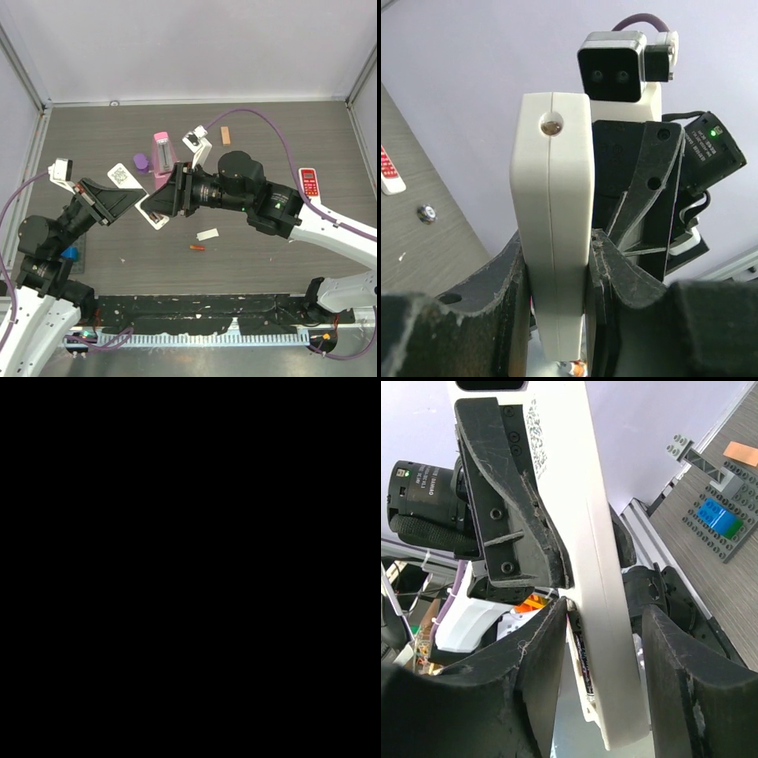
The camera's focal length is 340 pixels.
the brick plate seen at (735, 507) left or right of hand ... Right.
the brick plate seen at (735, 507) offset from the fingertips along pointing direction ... 322 mm.
